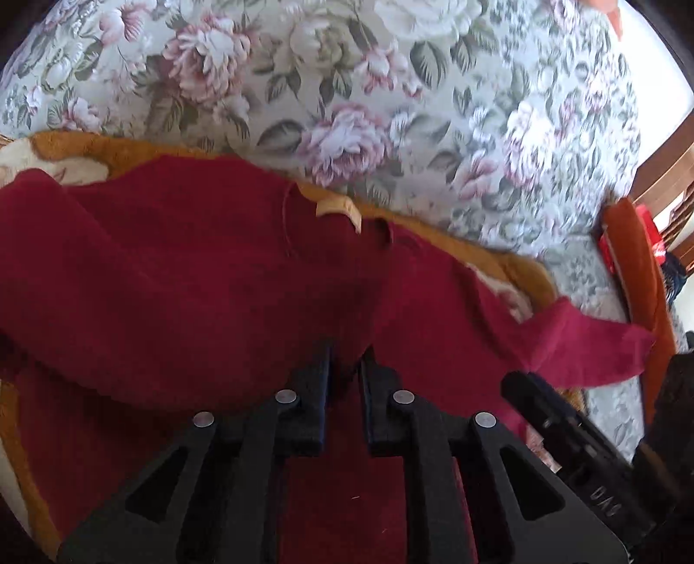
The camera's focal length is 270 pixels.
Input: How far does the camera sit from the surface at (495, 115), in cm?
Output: Roughly 24.2 centimeters from the viewpoint.
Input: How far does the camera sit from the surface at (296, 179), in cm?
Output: Roughly 26.1 centimeters from the viewpoint.
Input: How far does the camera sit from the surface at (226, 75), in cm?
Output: Roughly 16.3 centimeters from the viewpoint.
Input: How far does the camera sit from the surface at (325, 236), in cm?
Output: Roughly 21.3 centimeters from the viewpoint.
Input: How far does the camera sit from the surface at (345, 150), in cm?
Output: Roughly 24.5 centimeters from the viewpoint.
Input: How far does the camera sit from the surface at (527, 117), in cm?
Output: Roughly 24.7 centimeters from the viewpoint.
